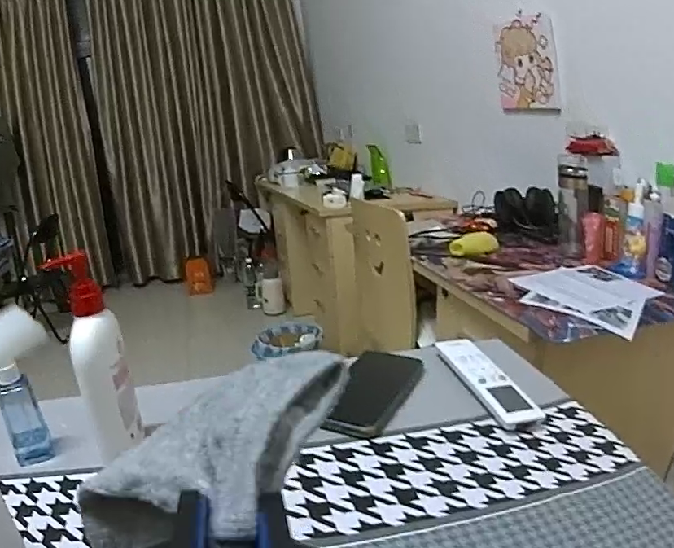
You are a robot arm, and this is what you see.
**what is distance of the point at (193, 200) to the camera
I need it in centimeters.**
It's roughly 374.1cm from the lens.

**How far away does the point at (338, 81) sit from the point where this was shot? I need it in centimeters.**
Roughly 323.6cm from the viewpoint.

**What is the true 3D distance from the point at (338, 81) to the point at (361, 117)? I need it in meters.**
I get 0.464m.

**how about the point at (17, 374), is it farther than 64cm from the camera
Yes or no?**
No

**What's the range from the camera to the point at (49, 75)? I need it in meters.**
3.166m from the camera.

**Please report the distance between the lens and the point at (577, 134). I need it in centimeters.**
Looks like 126.6cm.

